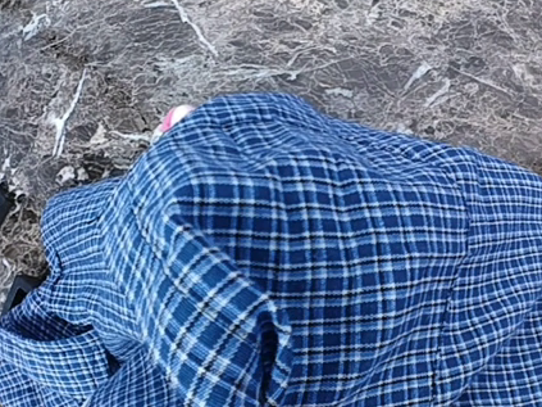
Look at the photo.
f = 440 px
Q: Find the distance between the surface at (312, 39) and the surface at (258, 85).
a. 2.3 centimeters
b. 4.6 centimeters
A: b.
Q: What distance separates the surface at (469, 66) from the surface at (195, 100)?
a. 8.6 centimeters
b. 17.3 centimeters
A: b.
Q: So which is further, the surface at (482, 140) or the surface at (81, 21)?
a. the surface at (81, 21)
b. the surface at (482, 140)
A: a.
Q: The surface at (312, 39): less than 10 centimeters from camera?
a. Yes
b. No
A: b.
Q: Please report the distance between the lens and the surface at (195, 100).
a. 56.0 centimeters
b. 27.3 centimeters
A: b.
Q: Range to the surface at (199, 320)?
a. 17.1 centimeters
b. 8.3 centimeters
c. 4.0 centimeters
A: b.
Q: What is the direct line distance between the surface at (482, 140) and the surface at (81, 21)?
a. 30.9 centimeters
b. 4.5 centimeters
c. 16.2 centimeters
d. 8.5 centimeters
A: a.
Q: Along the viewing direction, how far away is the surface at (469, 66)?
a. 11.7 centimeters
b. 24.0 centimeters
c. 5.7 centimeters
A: b.
